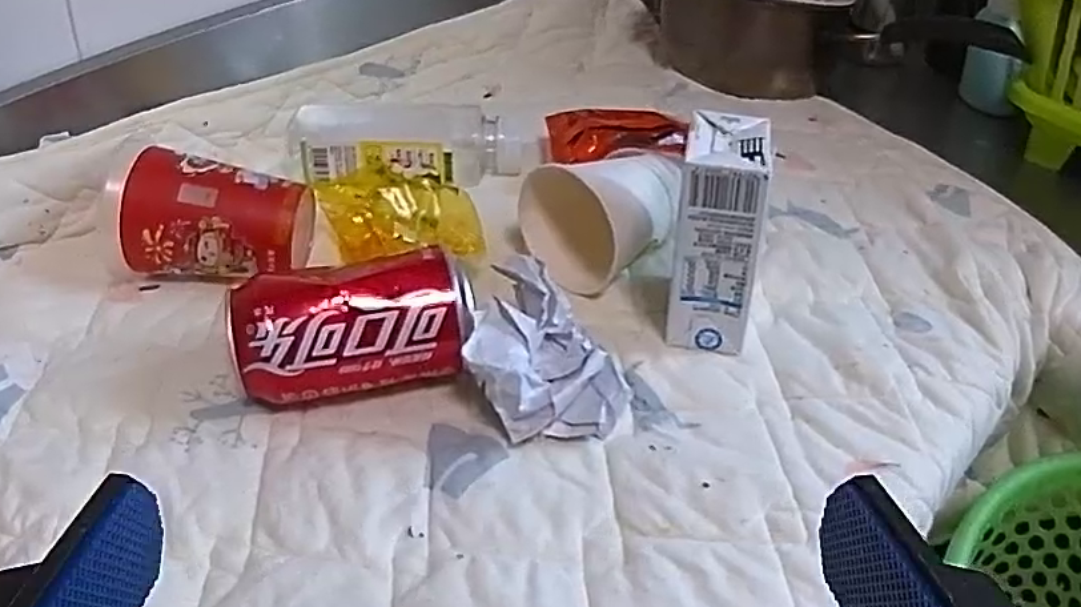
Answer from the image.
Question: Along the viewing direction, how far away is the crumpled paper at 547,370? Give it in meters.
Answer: 0.362 m

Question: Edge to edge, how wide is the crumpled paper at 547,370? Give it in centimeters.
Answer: 8.0 cm

